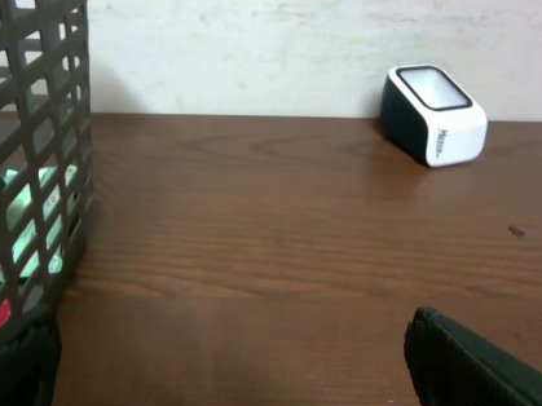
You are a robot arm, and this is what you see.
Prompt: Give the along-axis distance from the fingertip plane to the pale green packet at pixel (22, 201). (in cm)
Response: Approximately 12.2 cm

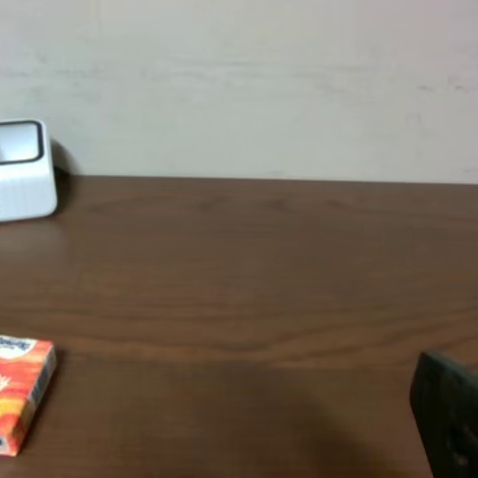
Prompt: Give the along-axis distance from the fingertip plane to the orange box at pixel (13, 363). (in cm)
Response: Approximately 14.7 cm

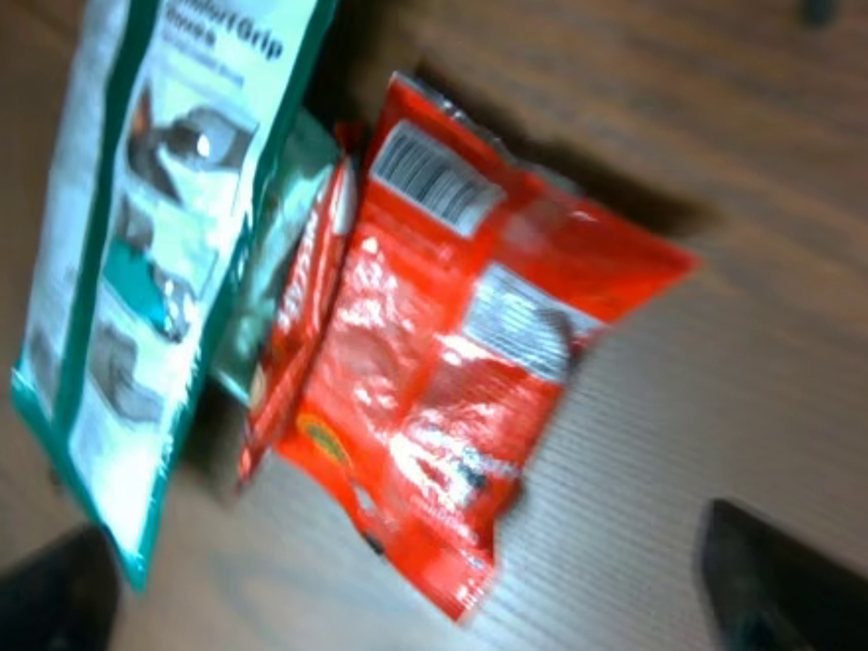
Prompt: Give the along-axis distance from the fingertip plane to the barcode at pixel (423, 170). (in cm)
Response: Approximately 13.2 cm

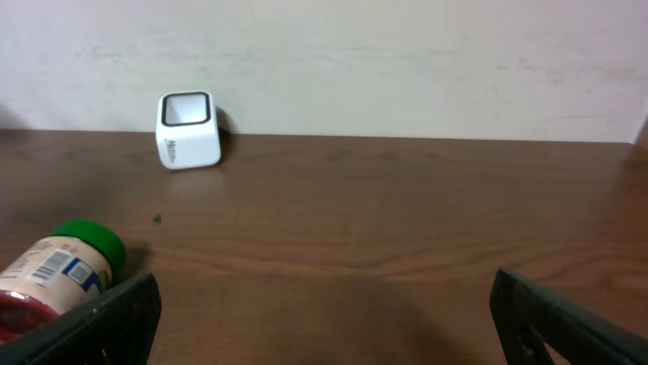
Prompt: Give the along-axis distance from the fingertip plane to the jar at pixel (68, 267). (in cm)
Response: Approximately 12.9 cm

